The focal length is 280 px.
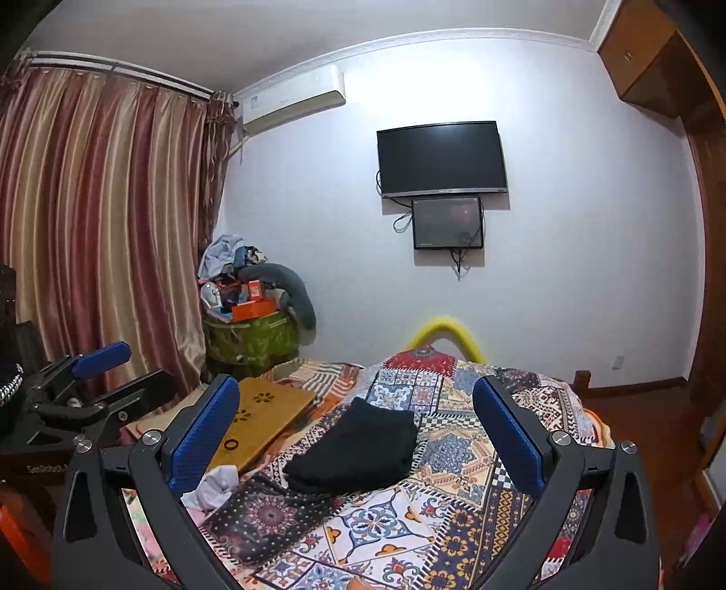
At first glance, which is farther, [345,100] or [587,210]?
[345,100]

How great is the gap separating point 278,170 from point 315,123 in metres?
0.443

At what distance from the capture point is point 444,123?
4.415 ft

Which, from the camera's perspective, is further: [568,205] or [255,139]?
[255,139]

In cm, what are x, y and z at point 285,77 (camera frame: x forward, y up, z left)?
(163.5, 176.3, 54.5)

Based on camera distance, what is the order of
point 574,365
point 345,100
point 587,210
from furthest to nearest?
point 345,100 → point 574,365 → point 587,210

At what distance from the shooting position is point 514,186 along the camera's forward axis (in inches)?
51.87

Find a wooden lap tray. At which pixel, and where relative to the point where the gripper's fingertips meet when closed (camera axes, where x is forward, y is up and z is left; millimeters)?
(263,422), offset (642, -338, 279)

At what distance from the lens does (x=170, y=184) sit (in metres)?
1.530

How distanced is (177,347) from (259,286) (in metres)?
0.689

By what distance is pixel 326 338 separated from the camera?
193.4 cm

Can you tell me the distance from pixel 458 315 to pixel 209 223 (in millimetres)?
1921

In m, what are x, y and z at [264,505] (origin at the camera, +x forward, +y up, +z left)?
(0.421, -0.402, 0.177)

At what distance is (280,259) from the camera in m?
1.964

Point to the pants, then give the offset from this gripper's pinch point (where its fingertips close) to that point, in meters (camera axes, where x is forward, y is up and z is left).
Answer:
[356, 449], offset (0.411, -0.283, -0.004)

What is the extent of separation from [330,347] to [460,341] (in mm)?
885

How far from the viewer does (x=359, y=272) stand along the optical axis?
1.766 meters

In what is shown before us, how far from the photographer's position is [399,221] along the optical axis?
161.9 centimetres

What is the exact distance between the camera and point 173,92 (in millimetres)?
1350
